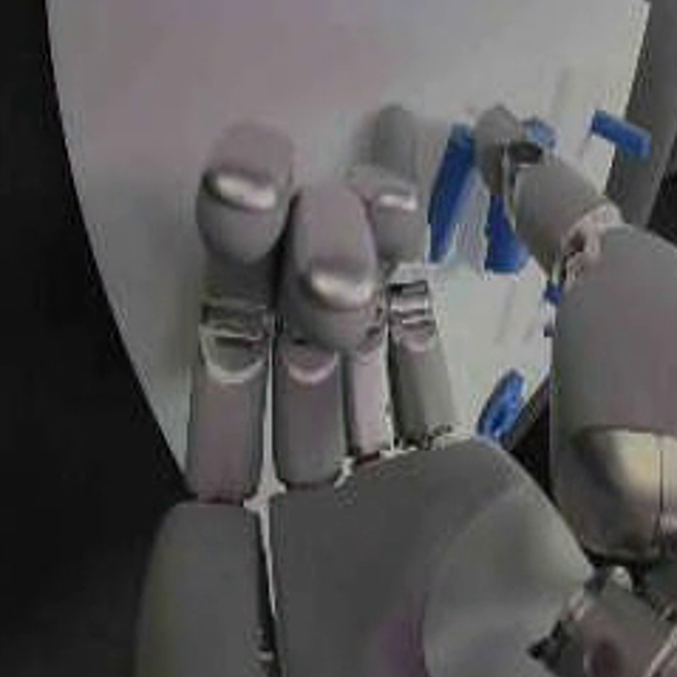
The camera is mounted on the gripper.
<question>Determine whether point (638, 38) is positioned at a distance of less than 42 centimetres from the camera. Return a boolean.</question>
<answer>True</answer>
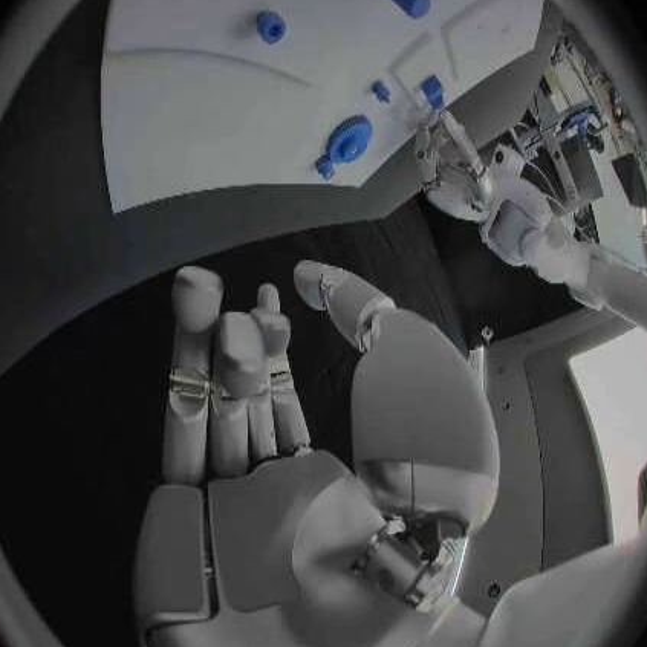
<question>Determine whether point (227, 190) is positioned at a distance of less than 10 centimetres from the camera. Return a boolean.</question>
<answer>False</answer>
